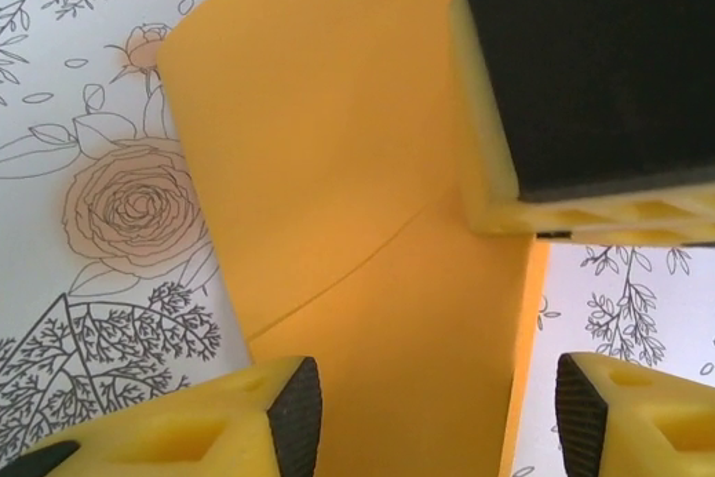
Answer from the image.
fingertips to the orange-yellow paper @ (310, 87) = left by 3.3 cm, up by 3.2 cm and forward by 6.8 cm
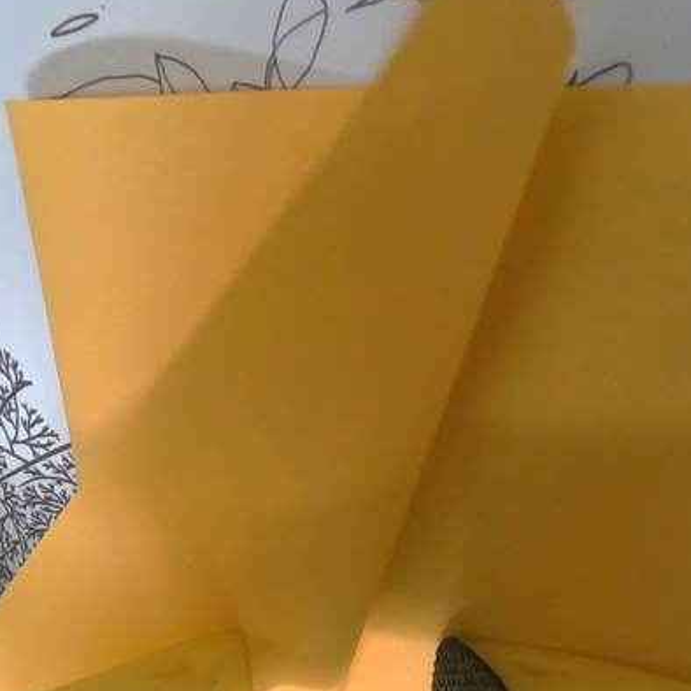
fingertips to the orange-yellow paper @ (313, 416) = left by 0.6 cm, up by 3.5 cm and forward by 0.5 cm
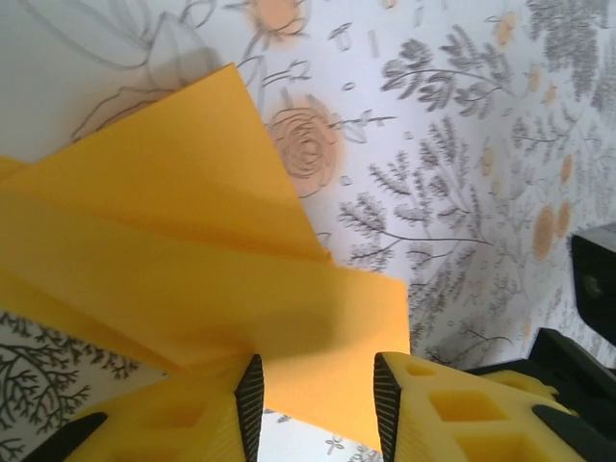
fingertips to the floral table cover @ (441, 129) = right by 5.3 cm, up by 4.2 cm and forward by 9.2 cm
